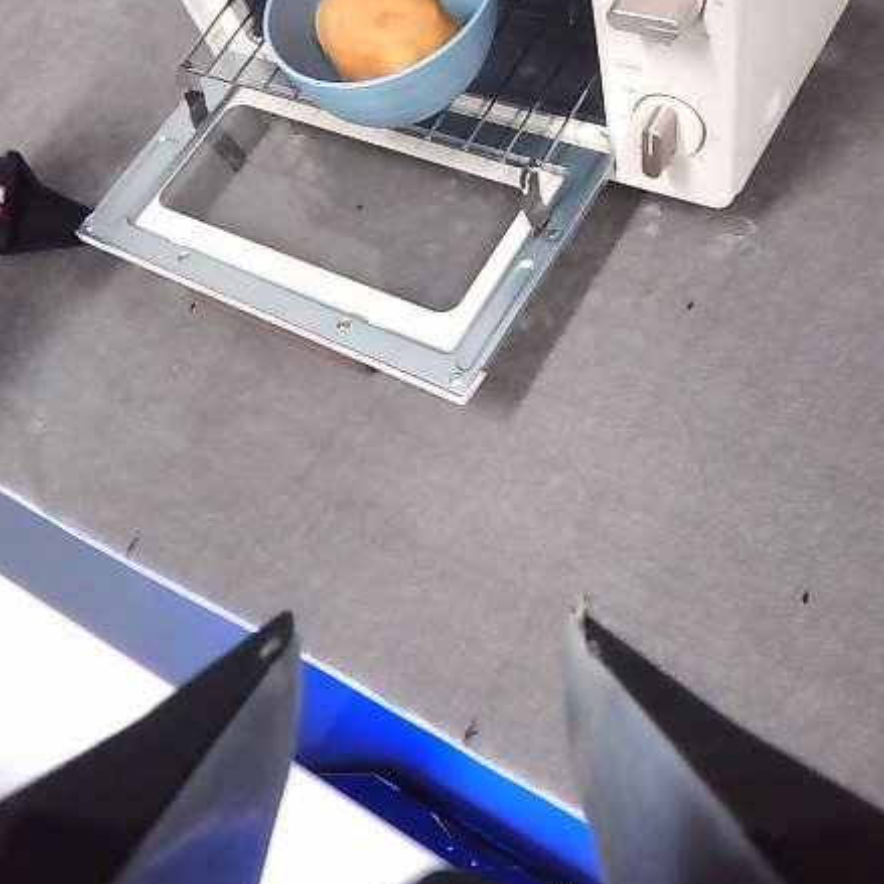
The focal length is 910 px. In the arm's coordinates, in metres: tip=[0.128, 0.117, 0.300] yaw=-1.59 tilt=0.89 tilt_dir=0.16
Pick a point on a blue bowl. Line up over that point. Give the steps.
Blue bowl: pixel (401, 99)
Going straight down, the gripper lands at: (571, 847)
Offset right in the picture ≈ -0.050 m
Offset up in the picture ≈ 0.316 m
Picture right, in the arm's axes = (cos(yaw), sin(yaw)) = (cos(-1.59), sin(-1.59)) = (-0.019, -1.000)
Picture up, in the arm's axes = (-sin(yaw), cos(yaw)) = (1.000, -0.019)
Move = offset right × picture right + offset up × picture up = -0.050 × (-0.019, -1.000) + 0.316 × (1.000, -0.019) = (0.317, 0.044) m
Target = tip + move = (0.128, 0.117) + (0.317, 0.044) = (0.445, 0.161) m
Length of the move = √(0.317² + 0.044²) = 0.320 m
Lined up already (within 0.02 m)? 0.320 ≥ 0.02, so no
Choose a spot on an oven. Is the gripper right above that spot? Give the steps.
Oven: pixel (721, 83)
Going straight down, the gripper lands at: (571, 847)
Offset right in the picture ≈ 0.093 m
Offset up in the picture ≈ 0.294 m
Picture right, in the arm's axes = (cos(yaw), sin(yaw)) = (cos(-1.59), sin(-1.59)) = (-0.019, -1.000)
Picture up, in the arm's axes = (-sin(yaw), cos(yaw)) = (1.000, -0.019)
Move = offset right × picture right + offset up × picture up = 0.093 × (-0.019, -1.000) + 0.294 × (1.000, -0.019) = (0.292, -0.099) m
Target = tip + move = (0.128, 0.117) + (0.292, -0.099) = (0.420, 0.018) m
Length of the move = √(0.292² + (-0.099)²) = 0.308 m
Lined up (within 0.02 m)? 0.308 ≥ 0.02, so no
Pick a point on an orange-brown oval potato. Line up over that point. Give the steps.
Orange-brown oval potato: pixel (385, 23)
Going straight down, the gripper lands at: (571, 847)
Offset right in the picture ≈ -0.055 m
Offset up in the picture ≈ 0.348 m
Picture right, in the arm's axes = (cos(yaw), sin(yaw)) = (cos(-1.59), sin(-1.59)) = (-0.019, -1.000)
Picture up, in the arm's axes = (-sin(yaw), cos(yaw)) = (1.000, -0.019)
Move = offset right × picture right + offset up × picture up = -0.055 × (-0.019, -1.000) + 0.348 × (1.000, -0.019) = (0.349, 0.048) m
Target = tip + move = (0.128, 0.117) + (0.349, 0.048) = (0.477, 0.165) m
Length of the move = √(0.349² + 0.048²) = 0.352 m
Lined up already (within 0.02 m)? 0.352 ≥ 0.02, so no
